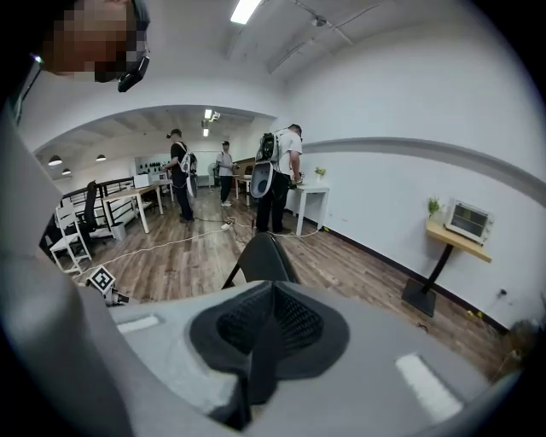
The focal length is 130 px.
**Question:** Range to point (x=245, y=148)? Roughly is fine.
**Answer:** ~5.0 m

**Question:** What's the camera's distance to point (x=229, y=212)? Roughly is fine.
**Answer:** ~3.0 m

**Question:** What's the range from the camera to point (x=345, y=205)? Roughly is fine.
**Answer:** ~1.8 m

